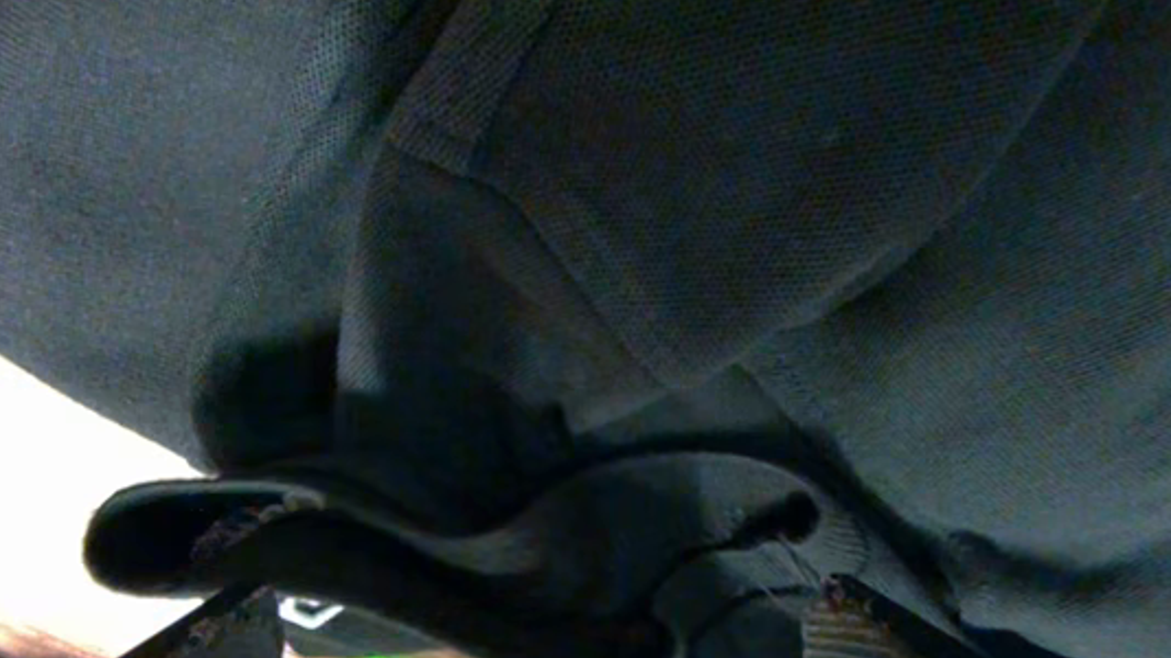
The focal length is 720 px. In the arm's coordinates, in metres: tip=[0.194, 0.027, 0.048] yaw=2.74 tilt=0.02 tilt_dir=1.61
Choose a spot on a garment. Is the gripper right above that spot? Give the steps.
Garment: at (479, 231)
Spot straight below the gripper: (537, 462)
Error right in the picture ≈ -0.009 m
Error up in the picture ≈ 0.043 m
Picture right, in the arm's axes = (cos(yaw), sin(yaw)) = (cos(2.74), sin(2.74)) = (-0.920, 0.391)
Picture up, in the arm's axes = (-sin(yaw), cos(yaw)) = (-0.391, -0.920)
Move = error right · picture right + error up · picture up = -0.009 · (-0.920, 0.391) + 0.043 · (-0.391, -0.920) = (-0.009, -0.043) m
Target = tip + move = (0.194, 0.027) + (-0.009, -0.043) = (0.185, -0.016) m
Length of the move = √((-0.009)² + (-0.043)²) = 0.044 m
Lined up (within 0.02 m)? 0.044 ≥ 0.02, so no
